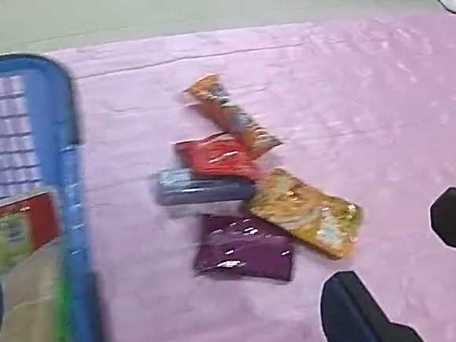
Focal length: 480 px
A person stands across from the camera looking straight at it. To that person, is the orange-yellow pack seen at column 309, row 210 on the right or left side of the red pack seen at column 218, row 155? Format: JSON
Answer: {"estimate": "left"}
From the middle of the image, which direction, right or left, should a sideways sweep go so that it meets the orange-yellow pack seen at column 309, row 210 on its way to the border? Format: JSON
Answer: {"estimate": "right"}
